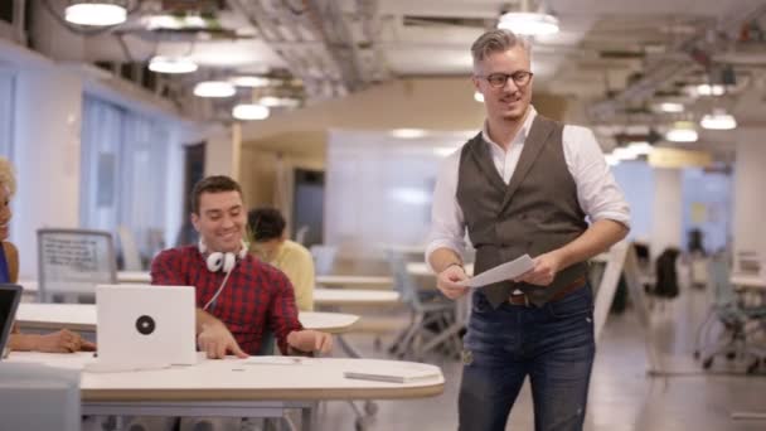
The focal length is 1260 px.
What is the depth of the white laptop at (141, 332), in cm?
340.0
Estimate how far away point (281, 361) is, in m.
3.666
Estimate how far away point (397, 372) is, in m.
3.316
